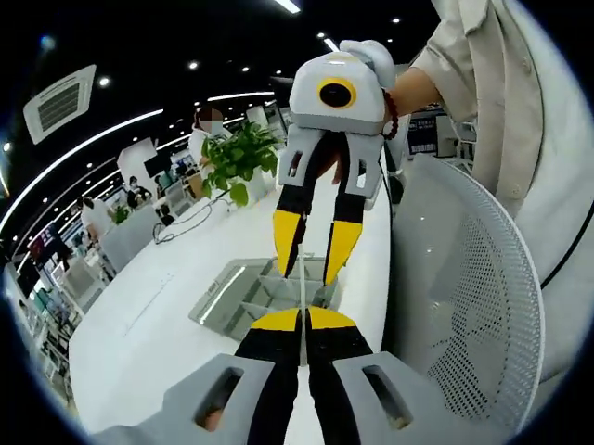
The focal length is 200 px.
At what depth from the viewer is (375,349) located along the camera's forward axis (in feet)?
0.606

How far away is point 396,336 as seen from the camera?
19.9 cm

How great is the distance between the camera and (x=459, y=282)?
0.142m

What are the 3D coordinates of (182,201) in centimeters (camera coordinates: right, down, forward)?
(-193.4, -32.2, 273.8)

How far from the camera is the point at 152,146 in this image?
406.5cm

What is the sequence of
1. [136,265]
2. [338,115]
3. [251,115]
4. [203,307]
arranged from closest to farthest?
[338,115], [203,307], [136,265], [251,115]

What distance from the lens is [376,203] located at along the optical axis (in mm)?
463

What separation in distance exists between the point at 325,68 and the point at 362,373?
0.528 ft

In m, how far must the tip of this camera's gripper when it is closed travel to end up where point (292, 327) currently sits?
0.034

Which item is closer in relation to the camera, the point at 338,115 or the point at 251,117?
the point at 338,115

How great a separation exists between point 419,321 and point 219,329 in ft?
0.896

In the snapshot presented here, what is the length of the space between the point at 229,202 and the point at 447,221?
86.9 cm

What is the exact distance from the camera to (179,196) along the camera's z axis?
2697 millimetres

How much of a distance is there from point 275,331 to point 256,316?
0.715ft

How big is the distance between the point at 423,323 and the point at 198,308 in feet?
1.160

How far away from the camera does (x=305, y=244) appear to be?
41.9cm

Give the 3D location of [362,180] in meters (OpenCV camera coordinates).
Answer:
(0.046, -0.032, 0.142)

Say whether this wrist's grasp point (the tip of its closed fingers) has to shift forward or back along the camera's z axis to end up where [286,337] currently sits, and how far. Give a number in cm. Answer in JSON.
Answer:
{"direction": "back", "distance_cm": 4.1}

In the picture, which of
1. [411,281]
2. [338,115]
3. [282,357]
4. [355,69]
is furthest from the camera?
[411,281]

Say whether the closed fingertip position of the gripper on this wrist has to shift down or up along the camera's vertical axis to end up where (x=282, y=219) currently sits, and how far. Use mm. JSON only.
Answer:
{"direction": "up", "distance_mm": 60}

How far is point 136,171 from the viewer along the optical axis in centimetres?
368.4

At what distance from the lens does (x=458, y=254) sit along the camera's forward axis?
15.6 cm

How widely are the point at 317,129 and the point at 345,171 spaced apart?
47 millimetres

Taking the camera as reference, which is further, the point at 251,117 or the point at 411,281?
the point at 251,117

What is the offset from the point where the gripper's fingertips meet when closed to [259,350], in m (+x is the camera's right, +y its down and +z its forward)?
(-0.020, -0.007, -0.052)

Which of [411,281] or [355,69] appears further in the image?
[411,281]

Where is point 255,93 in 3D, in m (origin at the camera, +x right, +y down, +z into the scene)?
(-1.364, -3.807, 4.780)
